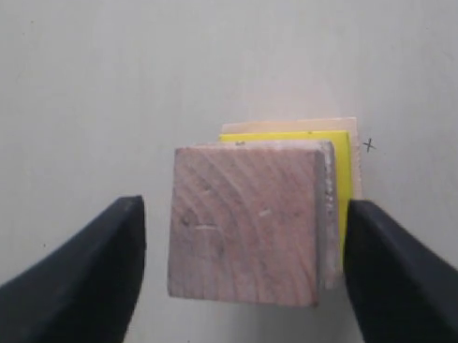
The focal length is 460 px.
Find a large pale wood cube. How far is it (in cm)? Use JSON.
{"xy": [256, 216], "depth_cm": 11.4}
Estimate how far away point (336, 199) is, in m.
0.169
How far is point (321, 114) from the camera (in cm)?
34.3
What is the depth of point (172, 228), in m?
0.118
